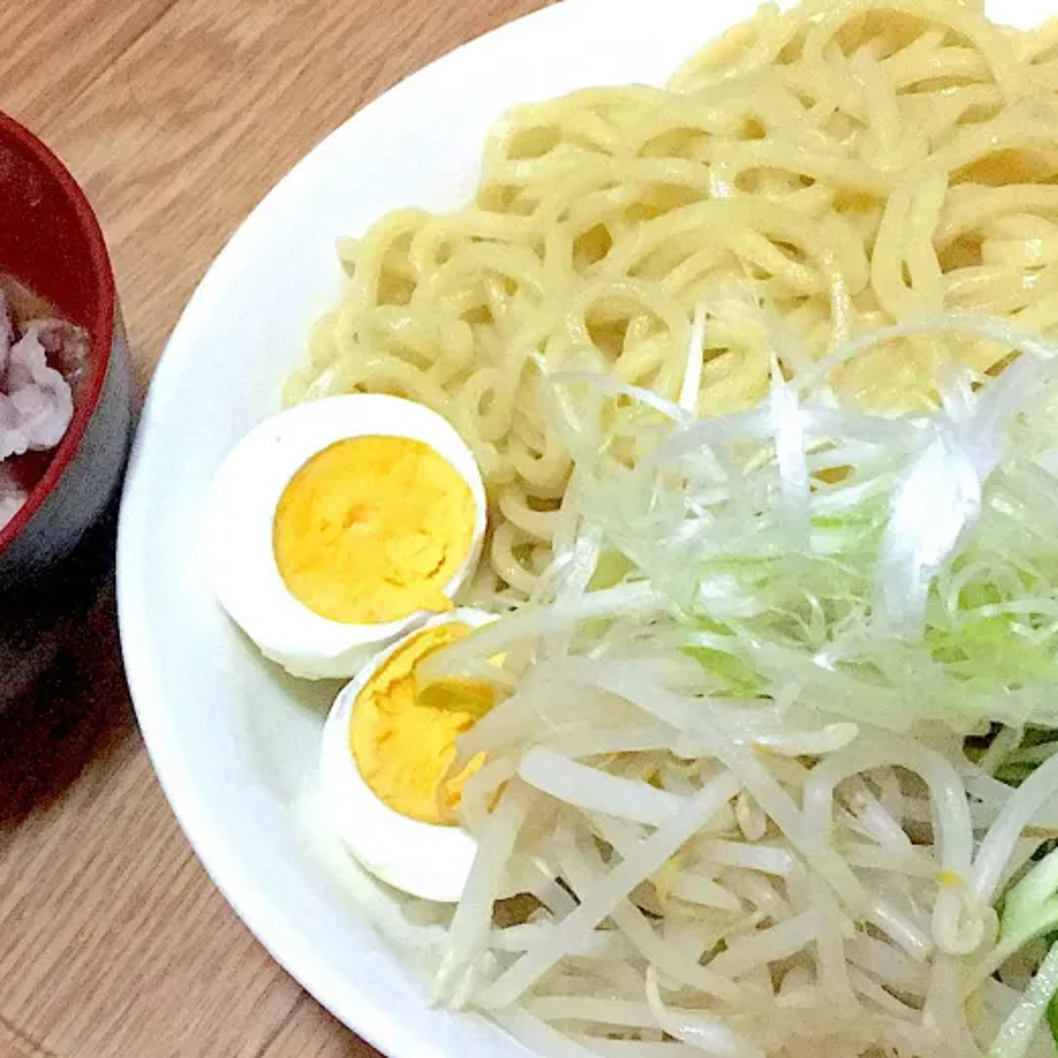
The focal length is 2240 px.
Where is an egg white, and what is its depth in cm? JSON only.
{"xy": [372, 817], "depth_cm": 36.8}
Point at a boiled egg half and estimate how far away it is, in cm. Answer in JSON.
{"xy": [405, 764], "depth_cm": 37.1}
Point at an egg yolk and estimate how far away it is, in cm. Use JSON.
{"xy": [417, 732], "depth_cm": 37.3}
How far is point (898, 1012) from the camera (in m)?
0.35
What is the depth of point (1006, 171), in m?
0.41
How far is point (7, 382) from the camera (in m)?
0.41
